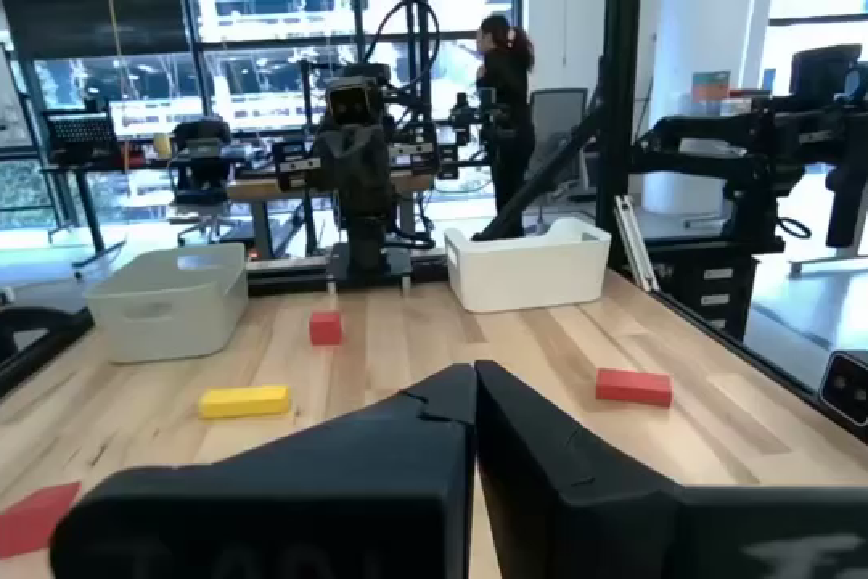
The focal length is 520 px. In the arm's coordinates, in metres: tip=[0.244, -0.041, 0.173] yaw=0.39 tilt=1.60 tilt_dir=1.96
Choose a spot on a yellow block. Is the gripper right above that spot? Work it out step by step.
Yellow block: at (229, 402)
Where the gripper would land: below the picture
Error right in the picture: about -0.187 m
Error up in the picture: about 0.298 m
Picture right, in the arm's axes = (cos(yaw), sin(yaw)) = (cos(0.39), sin(0.39)) = (0.925, 0.380)
Picture up, in the arm's axes = (-sin(yaw), cos(yaw)) = (-0.380, 0.925)
Move = error right * picture right + error up * picture up = -0.187 * (0.925, 0.380) + 0.298 * (-0.380, 0.925) = (-0.286, 0.205) m
Target = tip + move = (0.244, -0.041) + (-0.286, 0.205) = (-0.042, 0.164) m
Length of the move = sqrt((-0.286)^2 + 0.205^2) = 0.352 m
Lined up (within 0.02 m)? 0.352 >= 0.02, so no
